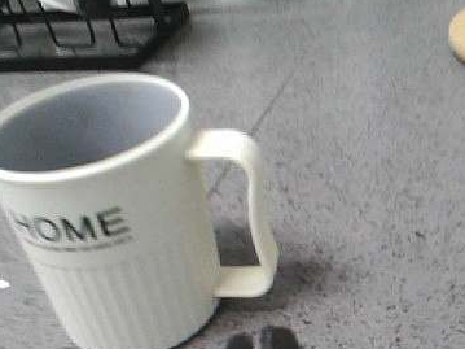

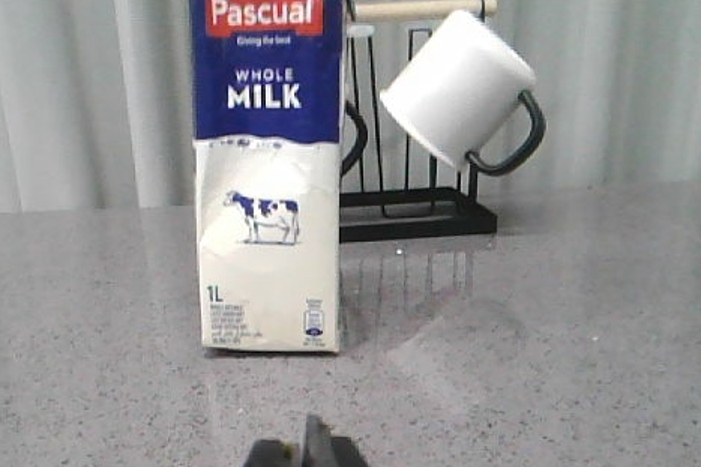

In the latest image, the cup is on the right.
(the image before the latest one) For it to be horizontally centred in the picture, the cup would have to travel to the right.
